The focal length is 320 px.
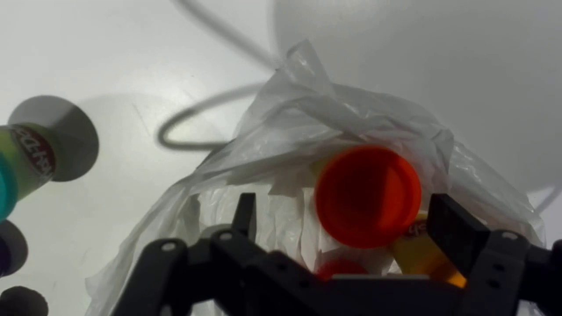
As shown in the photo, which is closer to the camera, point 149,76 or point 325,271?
point 149,76

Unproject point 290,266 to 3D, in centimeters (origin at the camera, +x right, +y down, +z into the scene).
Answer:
(0.2, 3.0, 9.1)

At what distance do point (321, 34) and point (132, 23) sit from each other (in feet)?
0.345

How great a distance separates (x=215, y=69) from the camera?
0.613 feet

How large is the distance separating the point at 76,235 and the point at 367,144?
195 millimetres

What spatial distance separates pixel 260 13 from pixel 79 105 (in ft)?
0.387

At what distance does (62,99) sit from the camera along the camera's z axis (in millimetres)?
187

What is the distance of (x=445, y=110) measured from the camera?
0.201 metres

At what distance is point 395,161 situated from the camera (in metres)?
0.152

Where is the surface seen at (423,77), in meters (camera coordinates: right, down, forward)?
(0.085, -0.050, 0.194)

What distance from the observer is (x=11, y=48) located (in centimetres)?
17.8

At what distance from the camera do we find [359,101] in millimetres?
178

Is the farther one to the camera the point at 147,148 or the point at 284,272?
the point at 147,148

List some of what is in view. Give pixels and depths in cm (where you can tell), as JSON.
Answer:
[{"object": "red-topped tub", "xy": [367, 197], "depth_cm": 16.0}, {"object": "orange tub", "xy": [417, 254]}]

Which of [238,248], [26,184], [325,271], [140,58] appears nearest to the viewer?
[238,248]

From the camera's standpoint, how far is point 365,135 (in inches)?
6.14

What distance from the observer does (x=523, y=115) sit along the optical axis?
20.4 cm

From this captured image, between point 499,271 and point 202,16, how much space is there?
176 mm
